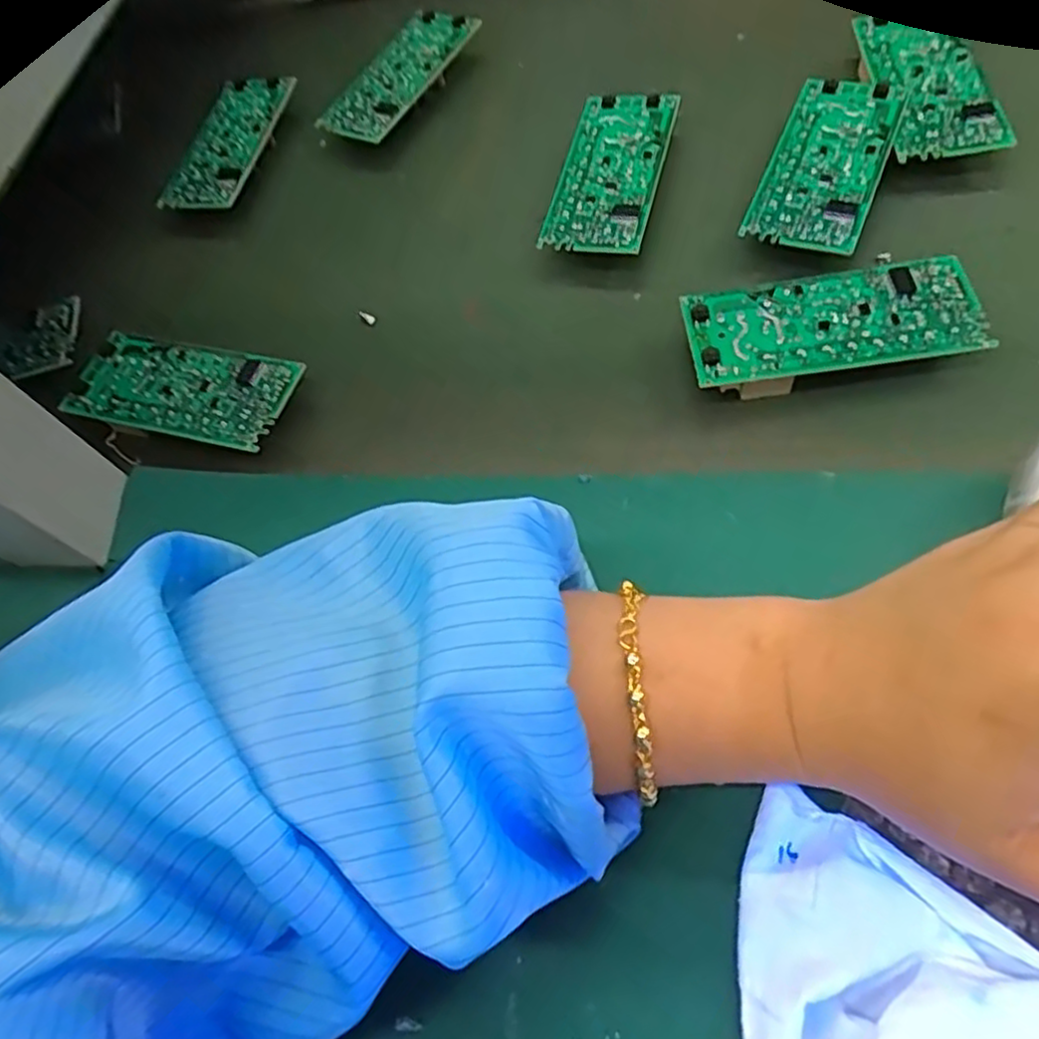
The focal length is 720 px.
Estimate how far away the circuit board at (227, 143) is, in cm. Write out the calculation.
Edges: (158, 207), (296, 79)
True size ≈ 10.7 cm
Apparent size = √((296 - 158)² + (207 - 79)²) = 188 px
Distance = focal length × true size / apparent size = 720 × 10.7 / 188 = 41.0 cm
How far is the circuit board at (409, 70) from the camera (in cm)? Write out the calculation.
Edges: (459, 15), (346, 138)
True size ≈ 9.7 cm
Apparent size = √((459 - 346)² + (138 - 15)²) = 167 px
Distance = focal length × true size / apparent size = 720 × 9.7 / 167 = 41.8 cm
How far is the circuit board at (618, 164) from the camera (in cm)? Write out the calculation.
Edges: (631, 94), (586, 253)
True size ≈ 8.1 cm
Apparent size = √((631 - 586)² + (253 - 94)²) = 165 px
Distance = focal length × true size / apparent size = 720 × 8.1 / 165 = 35.3 cm
